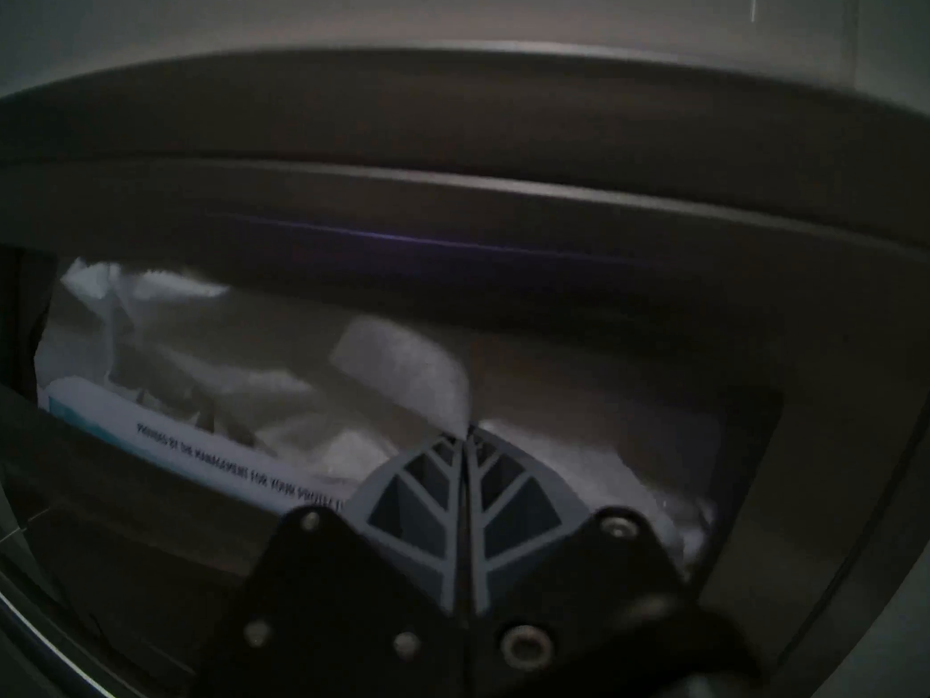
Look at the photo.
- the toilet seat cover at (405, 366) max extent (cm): 4.4
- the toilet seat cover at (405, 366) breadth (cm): 2.2
